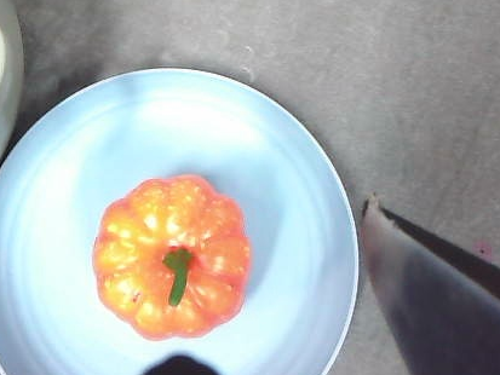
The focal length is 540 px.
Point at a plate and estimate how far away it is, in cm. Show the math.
Position in the image: (283, 172)
Endpoints: (166, 69), (166, 357)
Size in pixels = 357 − 69 = 288 px
Actual size ≈ 15.7 cm
Distance = focal length × actual size / size in pixels = 540 × 15.7 / 288 = 29.4 cm
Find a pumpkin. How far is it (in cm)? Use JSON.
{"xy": [173, 254], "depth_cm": 25.0}
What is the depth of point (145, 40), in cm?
35.4
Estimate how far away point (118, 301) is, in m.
0.250
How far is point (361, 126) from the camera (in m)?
0.325
